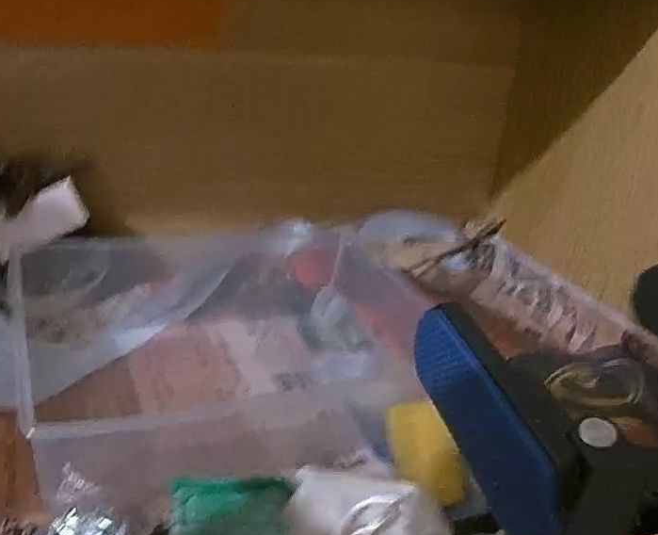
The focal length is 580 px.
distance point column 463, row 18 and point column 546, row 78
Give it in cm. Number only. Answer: 10.5
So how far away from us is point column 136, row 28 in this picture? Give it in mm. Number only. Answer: 395
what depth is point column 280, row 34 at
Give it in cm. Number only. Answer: 44.8
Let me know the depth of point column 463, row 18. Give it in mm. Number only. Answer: 513
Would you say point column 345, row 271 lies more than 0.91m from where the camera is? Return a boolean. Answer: false
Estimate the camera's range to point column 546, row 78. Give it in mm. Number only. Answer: 532
